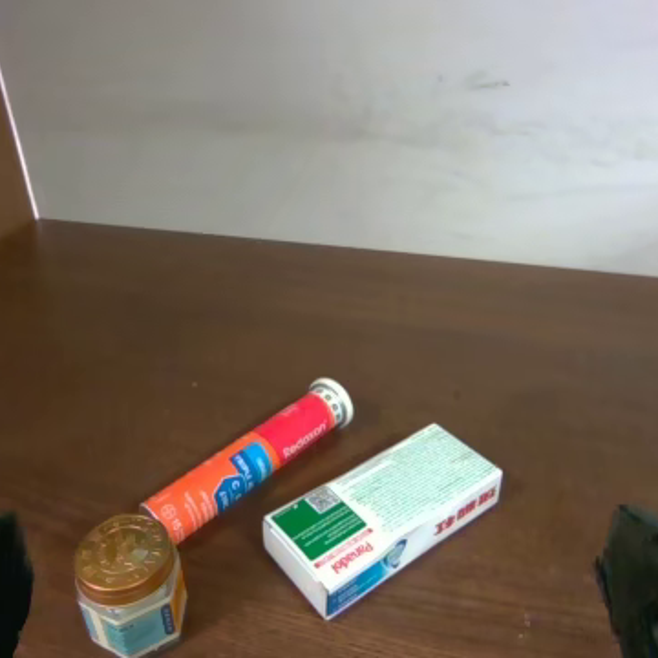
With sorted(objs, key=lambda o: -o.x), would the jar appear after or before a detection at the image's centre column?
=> after
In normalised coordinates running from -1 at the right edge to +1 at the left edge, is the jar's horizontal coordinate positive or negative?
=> positive
